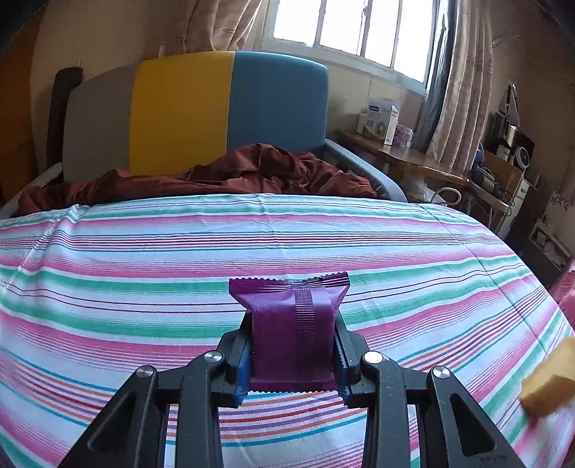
How far is point 166,338 away from point 351,386? Give it in centimeters. A rough figure will do. Say it as you would aloud. Thirteen centimetres
is point 264,186 closer than 30 centimetres to the camera Nope
between point 339,423 and point 351,386 which is further from camera Point 339,423
Between point 167,293 and point 352,126, which is nearer the lens? Point 167,293
